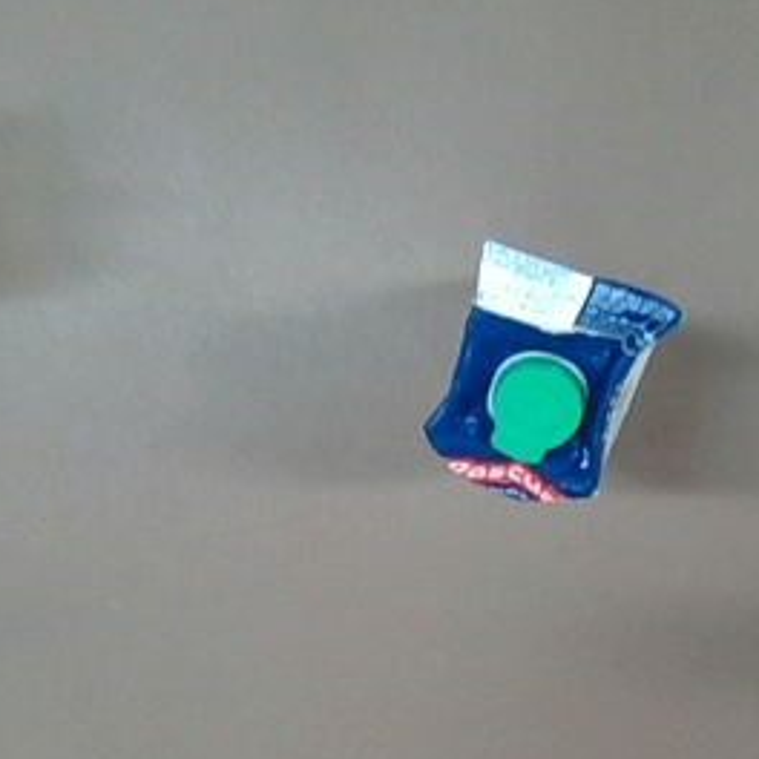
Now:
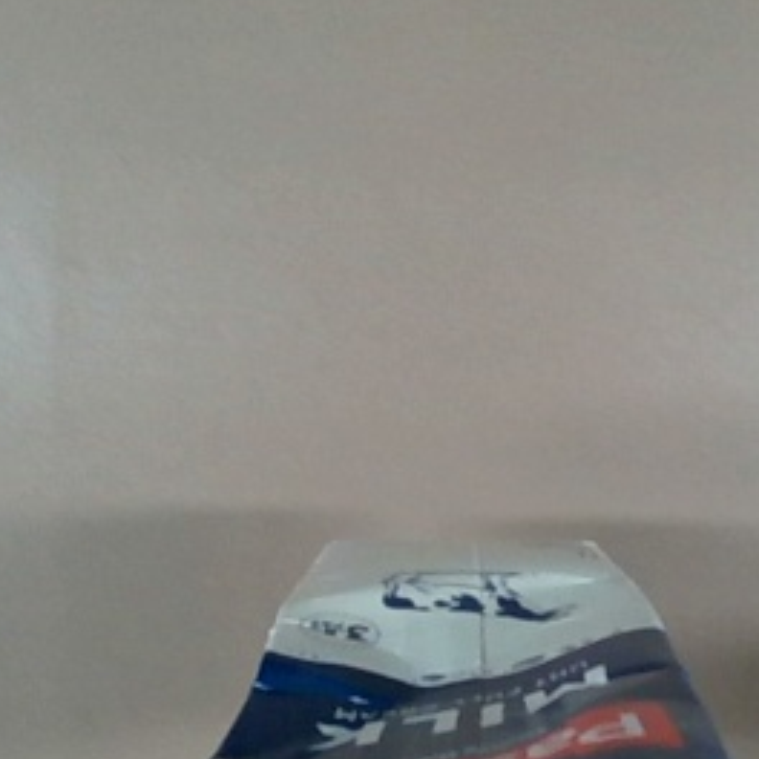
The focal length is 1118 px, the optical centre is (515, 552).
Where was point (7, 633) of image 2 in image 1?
[672, 466]
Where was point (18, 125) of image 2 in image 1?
[704, 84]
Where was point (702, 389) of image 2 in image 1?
out of view
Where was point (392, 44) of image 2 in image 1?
out of view
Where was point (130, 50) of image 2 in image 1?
out of view
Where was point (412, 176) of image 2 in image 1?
out of view
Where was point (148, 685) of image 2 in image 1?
out of view
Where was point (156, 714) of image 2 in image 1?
out of view
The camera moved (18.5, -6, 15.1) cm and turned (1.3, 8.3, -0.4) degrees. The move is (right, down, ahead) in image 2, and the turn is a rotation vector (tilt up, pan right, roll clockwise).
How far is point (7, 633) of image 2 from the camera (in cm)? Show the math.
Same point in image 1: (672, 466)
Lens distortion: small
With the camera's turn undone = (672, 466) rotated by (-1.3, -8.3, 0.4) degrees = (509, 493)
Parallax in x = 509 − 7 = 502 px
Pixels from centre = 509 − 515 = -6 px
Depth = (focal length × move right − pixels from centre × move ahead) / parallax = (1118 × 18.5 − (-6) × 15.1) / 502 = (20683 − (-90.6)) / 502 = 20773.6 / 502 = 41.4 cm
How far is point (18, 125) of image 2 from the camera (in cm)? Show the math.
Same point in image 1: (704, 84)
Lens distortion: small
With the camera's turn undone = (704, 84) rotated by (-1.3, -8.3, 0.4) degrees = (542, 121)
Parallax in x = 542 − 18 = 524 px
Pixels from centre = 542 − 515 = 27 px
Depth = (focal length × move right − pixels from centre × move ahead) / parallax = (1118 × 18.5 − 27 × 15.1) / 524 = (20683 − 407.7) / 524 = 20275.3 / 524 = 38.7 cm
